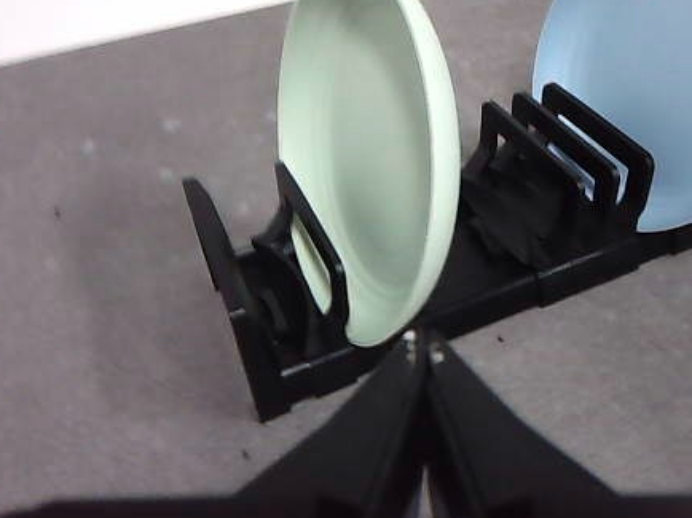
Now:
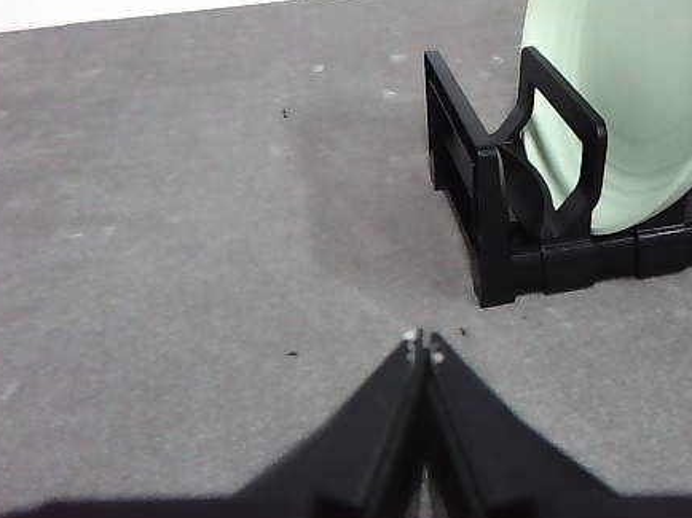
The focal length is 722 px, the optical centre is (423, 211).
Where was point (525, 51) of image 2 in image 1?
[278, 161]
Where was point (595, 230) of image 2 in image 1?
[352, 340]
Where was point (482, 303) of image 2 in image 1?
[261, 419]
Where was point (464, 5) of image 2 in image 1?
[237, 48]
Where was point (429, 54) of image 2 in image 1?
[186, 179]
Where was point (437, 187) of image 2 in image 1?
[217, 288]
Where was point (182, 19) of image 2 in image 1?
out of view
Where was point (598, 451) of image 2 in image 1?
out of view
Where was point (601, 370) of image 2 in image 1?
hidden
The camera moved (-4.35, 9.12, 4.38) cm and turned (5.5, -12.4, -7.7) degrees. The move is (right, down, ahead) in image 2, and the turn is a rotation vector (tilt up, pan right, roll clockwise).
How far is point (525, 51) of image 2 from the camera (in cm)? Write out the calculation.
Match in image 1: (278, 161)
Lens distortion: small
Corrected for the turn = (278, 161) rotated by (-5.5, 12.4, 7.7) degrees = (439, 223)
Parallax in y = 223 - 51 = 172 px
Pixels from centre = 223 - 211 = 12 px
Depth = (focal length * move down - pixels from centre * move ahead) / parallax = (722 * 9.12 - 12 * 4.38) / 172 = (6584.64 - 52.56) / 172 = 6532.08 / 172 = 38.0 cm
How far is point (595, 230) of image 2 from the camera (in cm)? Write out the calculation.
Match in image 1: (352, 340)
Lens distortion: small
Corrected for the turn = (352, 340) rotated by (-5.5, 12.4, 7.7) degrees = (487, 413)
Parallax in y = 413 - 230 = 183 px
Pixels from centre = 413 - 211 = 202 px
Depth = (focal length * move down - pixels from centre * move ahead) / parallax = (722 * 9.12 - 202 * 4.38) / 183 = (6584.64 - 884.76) / 183 = 5699.88 / 183 = 31.1 cm
